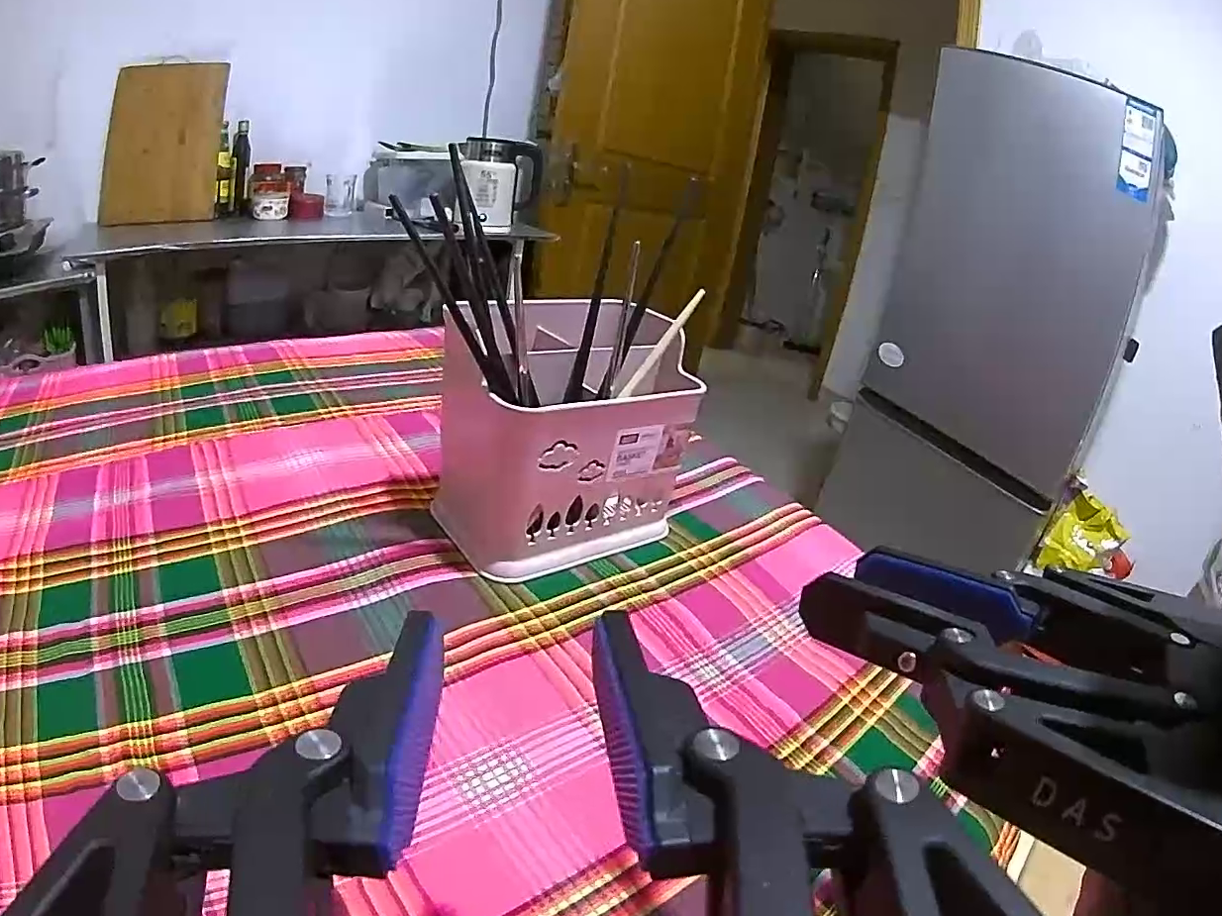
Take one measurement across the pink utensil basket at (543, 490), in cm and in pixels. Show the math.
Actual size ≈ 15.4 cm
Edges: (441, 434), (683, 449)
Size in pixels = sqrt((683 - 441)^2 + (449 - 434)^2) = 242 px
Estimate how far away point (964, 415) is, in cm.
93.3
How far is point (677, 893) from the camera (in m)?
0.20
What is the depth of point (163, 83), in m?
1.12
